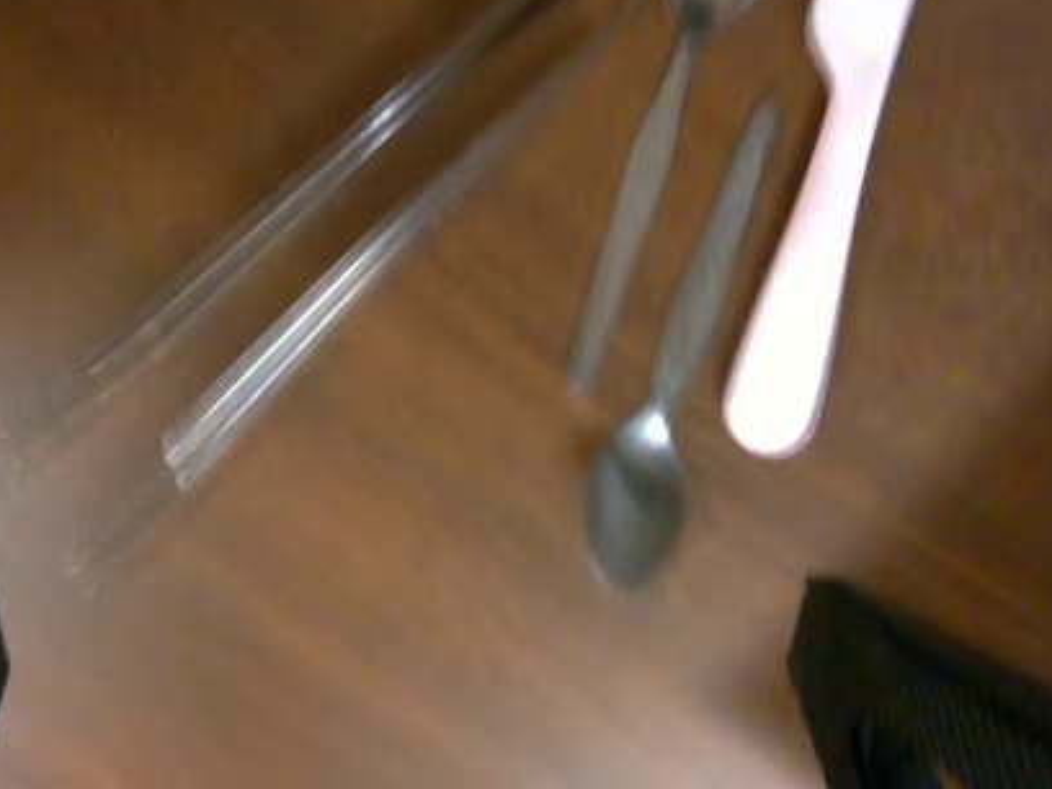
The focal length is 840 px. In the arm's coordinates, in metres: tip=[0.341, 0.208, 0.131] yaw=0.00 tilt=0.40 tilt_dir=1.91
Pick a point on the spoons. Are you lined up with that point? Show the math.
Spoons: at (635, 493)
Spot straight below the gripper: (471, 410)
Error right in the image: about 0.046 m
Error up in the image: about -0.022 m
Image right, in the arm's axes = (cos(yaw), sin(yaw)) = (cos(0.00), sin(0.00)) = (1.000, 0.000)
Image up, in the arm's axes = (-sin(yaw), cos(yaw)) = (0.000, 1.000)
Move = error right * image right + error up * image up = 0.046 * (1.000, 0.000) + (-0.022) * (0.000, 1.000) = (0.046, -0.022) m
New position = tip + move = (0.341, 0.208) + (0.046, -0.022) = (0.387, 0.186) m
Length of the move = sqrt(0.046^2 + (-0.022)^2) = 0.051 m
Lined up (within 0.02 m)? 0.051 >= 0.02, so no
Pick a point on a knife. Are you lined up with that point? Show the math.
Knife: at (826, 145)
Spot straight below the gripper: (471, 410)
Error right in the image: about 0.091 m
Error up in the image: about 0.072 m
Image right, in the arm's axes = (cos(yaw), sin(yaw)) = (cos(0.00), sin(0.00)) = (1.000, 0.000)
Image up, in the arm's axes = (-sin(yaw), cos(yaw)) = (0.000, 1.000)
Move = error right * image right + error up * image up = 0.091 * (1.000, 0.000) + 0.072 * (0.000, 1.000) = (0.091, 0.072) m
New position = tip + move = (0.341, 0.208) + (0.091, 0.072) = (0.432, 0.280) m
Length of the move = sqrt(0.091^2 + 0.072^2) = 0.116 m
Lined up (within 0.02 m)? 0.116 >= 0.02, so no
